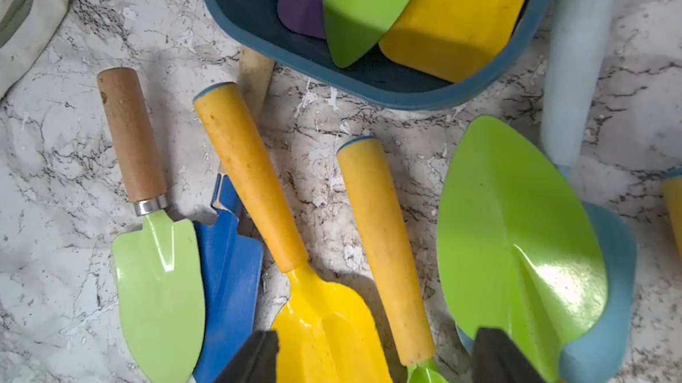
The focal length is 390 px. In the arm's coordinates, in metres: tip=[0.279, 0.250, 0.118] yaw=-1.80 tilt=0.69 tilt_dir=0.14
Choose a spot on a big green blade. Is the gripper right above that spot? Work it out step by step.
Big green blade: pixel (521, 235)
Spot straight below the gripper: (429, 279)
Error right in the picture ≈ 0.046 m
Error up in the picture ≈ 0.023 m
Picture right, in the arm's axes = (cos(yaw), sin(yaw)) = (cos(-1.80), sin(-1.80)) = (-0.227, -0.974)
Picture up, in the arm's axes = (-sin(yaw), cos(yaw)) = (0.974, -0.227)
Move = error right · picture right + error up · picture up = 0.046 · (-0.227, -0.974) + 0.023 · (0.974, -0.227) = (0.012, -0.050) m
Target = tip + move = (0.279, 0.250) + (0.012, -0.050) = (0.291, 0.200) m
Length of the move = √(0.012² + (-0.050)²) = 0.051 m
Lined up (within 0.02 m)? 0.051 ≥ 0.02, so no
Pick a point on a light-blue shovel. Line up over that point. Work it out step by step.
Light-blue shovel: pixel (582, 34)
Spot straight below the gripper: (429, 279)
Error right in the picture ≈ 0.072 m
Error up in the picture ≈ 0.103 m
Picture right, in the arm's axes = (cos(yaw), sin(yaw)) = (cos(-1.80), sin(-1.80)) = (-0.227, -0.974)
Picture up, in the arm's axes = (-sin(yaw), cos(yaw)) = (0.974, -0.227)
Move = error right · picture right + error up · picture up = 0.072 · (-0.227, -0.974) + 0.103 · (0.974, -0.227) = (0.084, -0.094) m
Target = tip + move = (0.279, 0.250) + (0.084, -0.094) = (0.363, 0.156) m
Length of the move = √(0.084² + (-0.094)²) = 0.126 m
Lined up to begin with (within 0.02 m)? 0.126 ≥ 0.02, so no
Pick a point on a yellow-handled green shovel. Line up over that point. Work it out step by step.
Yellow-handled green shovel: pixel (384, 249)
Spot straight below the gripper: (429, 279)
Error right in the picture ≈ -0.017 m
Error up in the picture ≈ 0.016 m
Picture right, in the arm's axes = (cos(yaw), sin(yaw)) = (cos(-1.80), sin(-1.80)) = (-0.227, -0.974)
Picture up, in the arm's axes = (-sin(yaw), cos(yaw)) = (0.974, -0.227)
Move = error right · picture right + error up · picture up = -0.017 · (-0.227, -0.974) + 0.016 · (0.974, -0.227) = (0.019, 0.013) m
Target = tip + move = (0.279, 0.250) + (0.019, 0.013) = (0.298, 0.263) m
Length of the move = √(0.019² + 0.013²) = 0.023 m
Lined up to begin with (within 0.02 m)? 0.023 ≥ 0.02, so no
